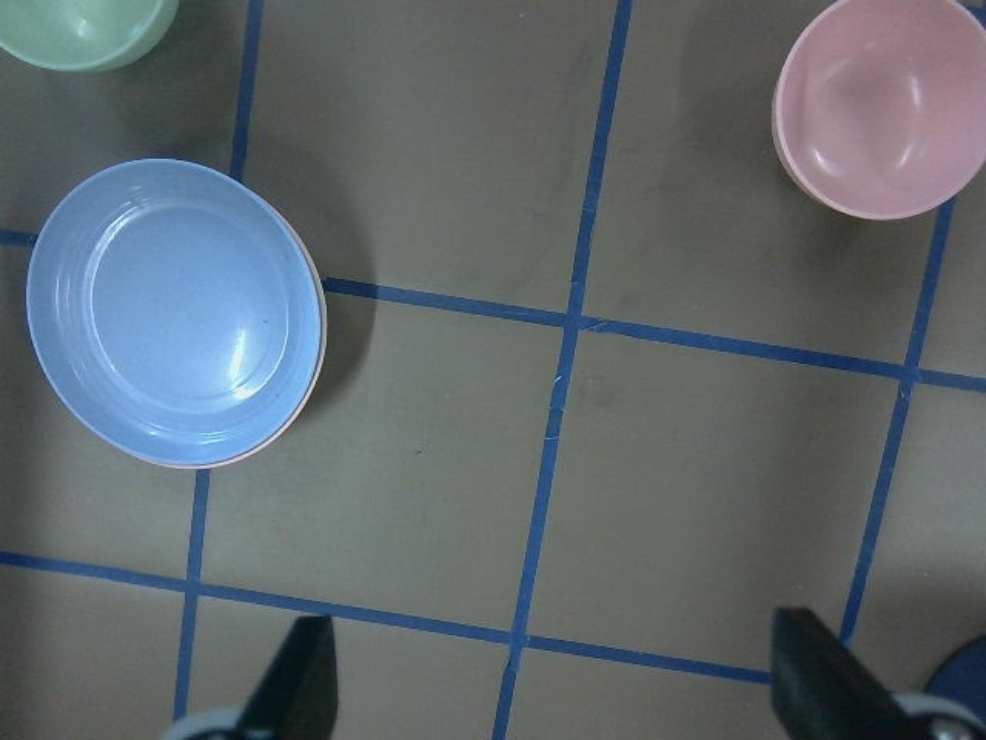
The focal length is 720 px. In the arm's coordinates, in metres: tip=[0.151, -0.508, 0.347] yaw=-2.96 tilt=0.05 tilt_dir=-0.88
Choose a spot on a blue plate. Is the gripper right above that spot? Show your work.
Blue plate: pixel (176, 301)
Spot straight below the gripper: (527, 417)
Gap right in the picture ~ -0.243 m
Gap up in the picture ~ 0.089 m
Picture right, in the arm's axes = (cos(yaw), sin(yaw)) = (cos(-2.96), sin(-2.96)) = (-0.984, -0.181)
Picture up, in the arm's axes = (-sin(yaw), cos(yaw)) = (0.181, -0.984)
Move = gap right * picture right + gap up * picture up = -0.243 * (-0.984, -0.181) + 0.089 * (0.181, -0.984) = (0.255, -0.044) m
Target = tip + move = (0.151, -0.508) + (0.255, -0.044) = (0.406, -0.552) m
Length of the move = sqrt(0.255**2 + (-0.044)**2) = 0.259 m
Lined up (within 0.02 m)? 0.259 >= 0.02, so no
